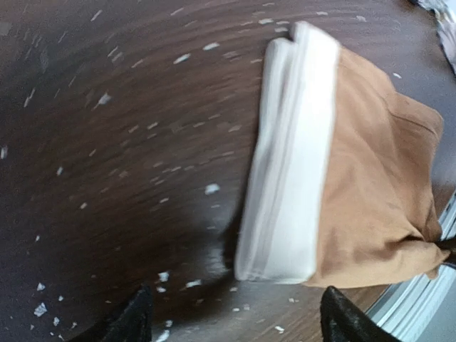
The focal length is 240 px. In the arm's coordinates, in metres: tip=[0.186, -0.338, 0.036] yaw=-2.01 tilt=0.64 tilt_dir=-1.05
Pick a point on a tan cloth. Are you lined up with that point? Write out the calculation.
Tan cloth: pixel (379, 228)
Spot straight below the gripper: (217, 280)
Offset right in the image ≈ 0.112 m
Offset up in the image ≈ 0.021 m
Image right, in the arm's axes = (cos(yaw), sin(yaw)) = (cos(-2.01), sin(-2.01)) = (-0.425, -0.905)
Image up, in the arm's axes = (-sin(yaw), cos(yaw)) = (0.905, -0.425)
Move = offset right · image right + offset up · image up = 0.112 · (-0.425, -0.905) + 0.021 · (0.905, -0.425) = (-0.029, -0.110) m
New position = tip + move = (0.186, -0.338) + (-0.029, -0.110) = (0.157, -0.448) m
Distance to move = √((-0.029)² + (-0.110)²) = 0.114 m
Lined up (within 0.02 m)? 0.114 ≥ 0.02, so no
